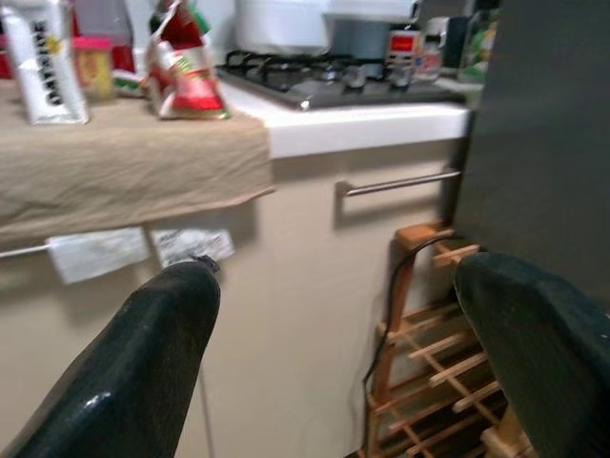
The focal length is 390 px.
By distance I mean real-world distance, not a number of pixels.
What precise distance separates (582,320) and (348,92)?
0.49 m

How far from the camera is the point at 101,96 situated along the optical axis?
43.3cm

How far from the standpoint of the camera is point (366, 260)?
0.57 meters

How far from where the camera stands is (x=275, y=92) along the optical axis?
0.53 m

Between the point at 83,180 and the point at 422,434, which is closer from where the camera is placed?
the point at 83,180

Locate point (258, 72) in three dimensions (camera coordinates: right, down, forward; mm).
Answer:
(-82, -263, 651)

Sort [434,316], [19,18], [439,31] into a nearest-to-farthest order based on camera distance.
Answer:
[19,18] → [434,316] → [439,31]

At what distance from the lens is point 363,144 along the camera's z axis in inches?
18.35

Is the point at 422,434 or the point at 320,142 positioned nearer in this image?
the point at 320,142

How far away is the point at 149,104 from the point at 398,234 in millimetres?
369

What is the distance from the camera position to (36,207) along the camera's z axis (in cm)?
32.2

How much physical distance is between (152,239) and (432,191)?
384 millimetres

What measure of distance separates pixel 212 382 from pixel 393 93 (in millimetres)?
468

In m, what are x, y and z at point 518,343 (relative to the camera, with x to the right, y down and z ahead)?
(0.042, 0.022, 0.076)

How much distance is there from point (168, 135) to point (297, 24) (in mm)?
449

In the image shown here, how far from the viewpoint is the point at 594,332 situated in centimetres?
6.2

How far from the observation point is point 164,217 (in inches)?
14.66

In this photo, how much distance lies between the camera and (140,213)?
0.36 m

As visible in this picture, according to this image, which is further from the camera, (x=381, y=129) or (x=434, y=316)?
(x=434, y=316)

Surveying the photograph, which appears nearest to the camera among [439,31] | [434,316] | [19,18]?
[19,18]

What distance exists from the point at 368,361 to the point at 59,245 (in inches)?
20.94

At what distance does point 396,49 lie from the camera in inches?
32.19

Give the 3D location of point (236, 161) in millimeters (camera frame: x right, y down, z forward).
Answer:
(-69, -67, 381)
